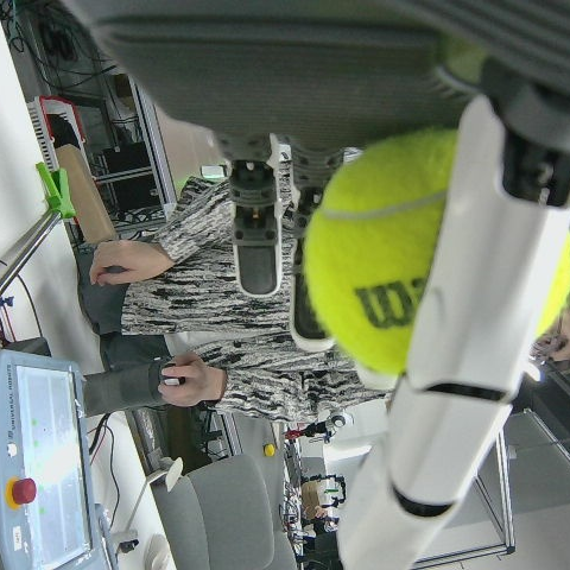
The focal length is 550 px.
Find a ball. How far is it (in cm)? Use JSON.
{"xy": [375, 222], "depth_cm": 9.6}
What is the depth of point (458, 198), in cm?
7.7
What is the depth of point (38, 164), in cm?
100.0
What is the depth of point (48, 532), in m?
0.68
